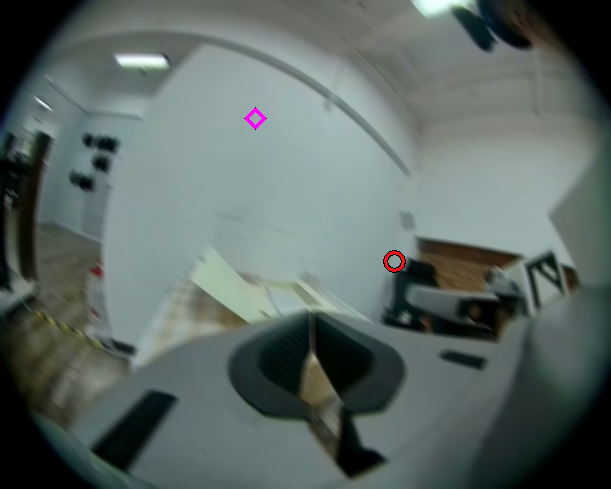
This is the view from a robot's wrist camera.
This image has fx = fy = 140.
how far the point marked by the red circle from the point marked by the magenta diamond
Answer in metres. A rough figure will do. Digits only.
1.81

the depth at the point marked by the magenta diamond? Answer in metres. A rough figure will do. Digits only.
0.64

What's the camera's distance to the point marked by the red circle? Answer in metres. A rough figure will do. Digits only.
1.51

